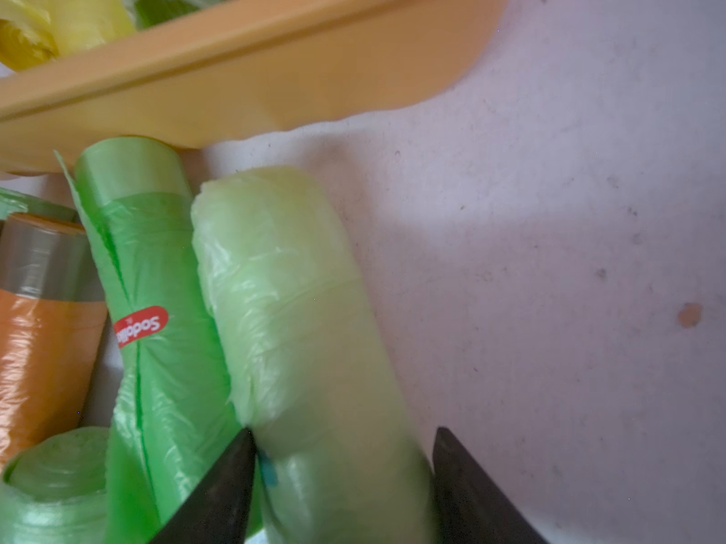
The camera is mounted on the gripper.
[request] Which one is closer to the lens, the surface at column 571, row 50 or the surface at column 348, row 504, in this image?
[reply] the surface at column 348, row 504
[request] Does the box wall @ column 204, row 89 lie farther from the camera than the surface at column 700, row 20? True or false?
[reply] false
[request] whether the surface at column 245, row 244 is farther from the viewer than the surface at column 442, row 186
True or false?
[reply] false
